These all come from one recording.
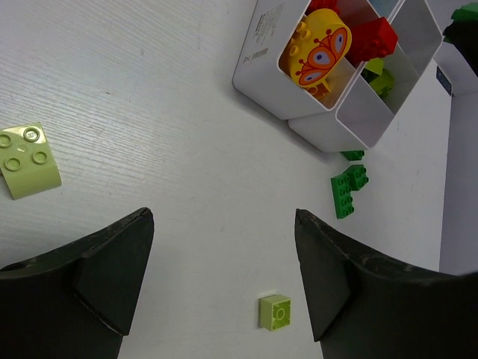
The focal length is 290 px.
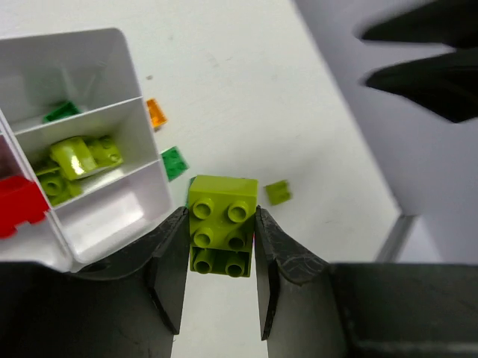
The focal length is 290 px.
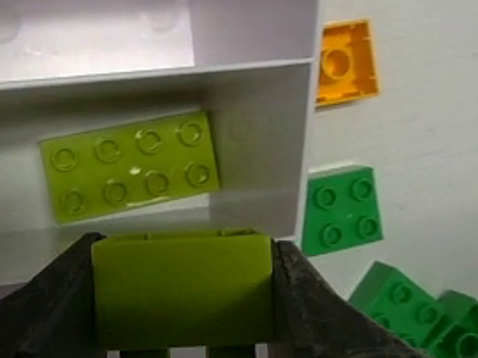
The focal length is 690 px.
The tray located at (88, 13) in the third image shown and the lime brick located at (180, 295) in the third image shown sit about 16.9 cm from each other.
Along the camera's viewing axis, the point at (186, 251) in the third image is 13.2 cm out.
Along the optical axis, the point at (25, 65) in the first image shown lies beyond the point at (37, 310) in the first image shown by 15.1 cm.
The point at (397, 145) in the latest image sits 31.4 cm from the camera.
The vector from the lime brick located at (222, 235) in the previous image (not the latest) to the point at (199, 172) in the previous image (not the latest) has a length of 25.3 cm.
